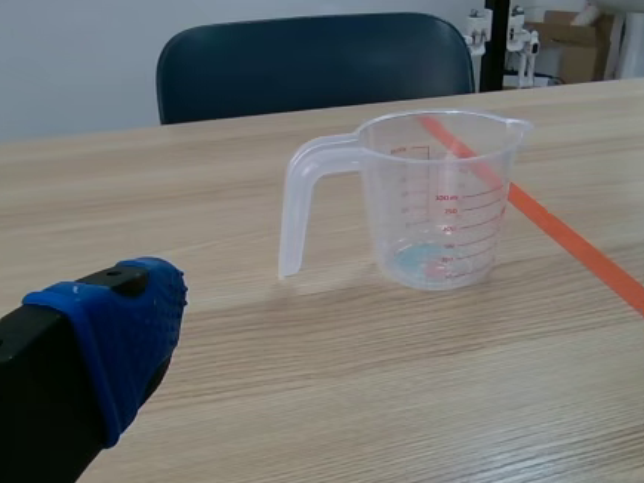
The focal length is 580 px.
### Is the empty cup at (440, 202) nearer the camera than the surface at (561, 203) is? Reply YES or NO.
YES

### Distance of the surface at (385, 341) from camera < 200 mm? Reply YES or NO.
NO

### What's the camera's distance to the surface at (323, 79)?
80.5 cm

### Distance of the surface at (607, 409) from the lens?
24.7 cm

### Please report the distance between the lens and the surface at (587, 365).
27.5 cm

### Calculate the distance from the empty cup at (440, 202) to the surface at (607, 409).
12.8 cm

